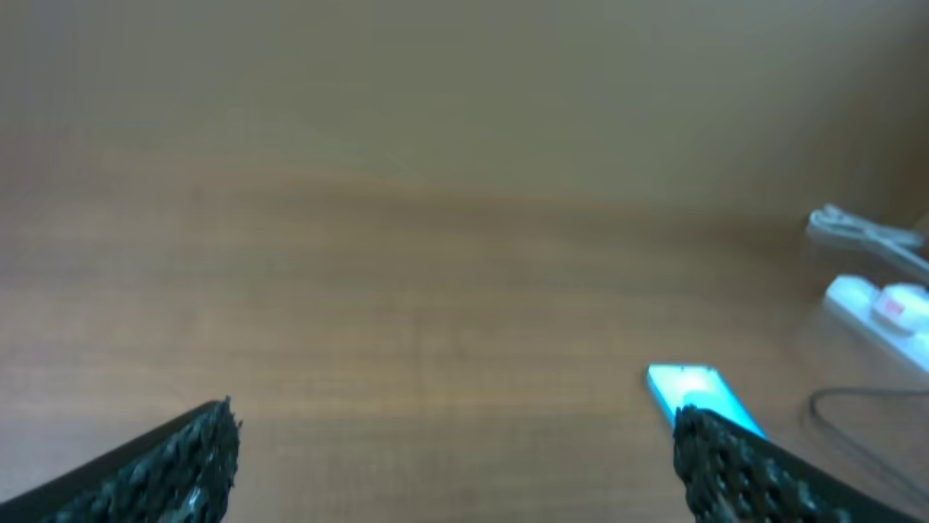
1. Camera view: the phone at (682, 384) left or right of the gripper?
Right
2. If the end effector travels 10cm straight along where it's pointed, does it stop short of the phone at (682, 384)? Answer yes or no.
Yes
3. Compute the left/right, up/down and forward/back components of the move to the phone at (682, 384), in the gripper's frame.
Right by 17.6cm, then down by 18.2cm, then forward by 22.7cm
